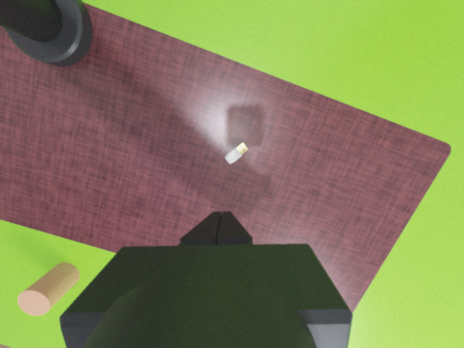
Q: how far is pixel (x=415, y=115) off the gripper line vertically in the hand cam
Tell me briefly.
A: 8.1 centimetres up.
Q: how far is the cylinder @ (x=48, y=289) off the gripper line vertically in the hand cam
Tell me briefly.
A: 14.9 centimetres down.
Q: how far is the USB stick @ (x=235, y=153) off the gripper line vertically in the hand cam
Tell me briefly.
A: 3.2 centimetres up.
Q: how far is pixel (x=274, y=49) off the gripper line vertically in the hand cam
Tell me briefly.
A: 15.9 centimetres up.
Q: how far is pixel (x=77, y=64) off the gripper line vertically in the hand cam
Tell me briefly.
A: 14.3 centimetres up.
